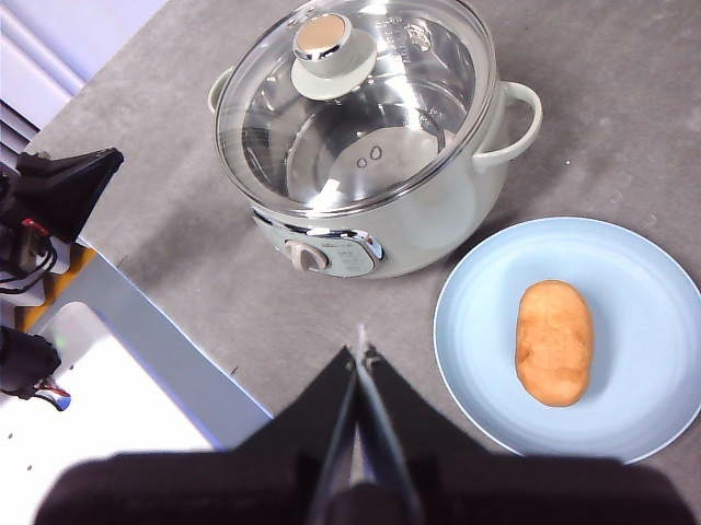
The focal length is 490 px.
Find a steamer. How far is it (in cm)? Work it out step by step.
Position in the image: (438, 235)
Edges: (253, 216), (493, 43)
Size in the image = sqrt((493 - 253)^2 + (216 - 43)^2) = 296 px
True size ≈ 23.0 cm
Distance from the camera = focal length * true size / size in the image = 490 * 23.0 / 296 = 38.1 cm
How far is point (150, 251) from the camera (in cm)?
57.8
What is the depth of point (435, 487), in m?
0.06
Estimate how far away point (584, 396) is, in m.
0.37
